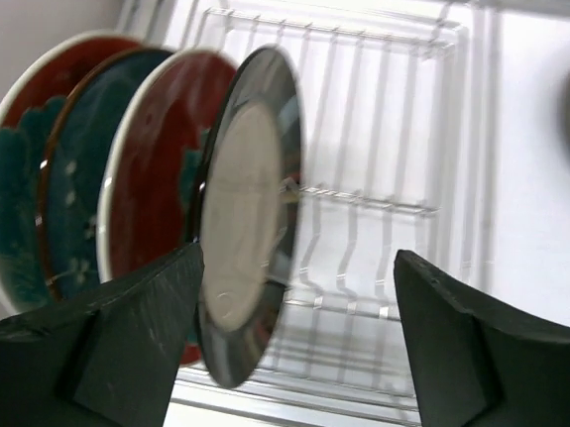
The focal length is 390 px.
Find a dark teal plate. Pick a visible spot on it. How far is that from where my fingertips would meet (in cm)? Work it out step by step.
Where the fingertips would meet: at (296, 255), depth: about 14.9 cm
Dark teal plate: at (79, 143), depth: about 20.1 cm
Forward = object depth - fingertip depth = 20.1 - 14.9 = 5.2 cm
Right of the fingertips: about -11.5 cm
Down from the fingertips: about -5.2 cm
Straight-line distance = sqrt(forward^2 + right^2 + down^2) = sqrt(5.2^2 + (-11.5)^2 + (-5.2)^2) = 13.7 cm
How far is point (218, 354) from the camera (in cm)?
21.4
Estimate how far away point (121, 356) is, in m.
0.090
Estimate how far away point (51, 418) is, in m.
0.069
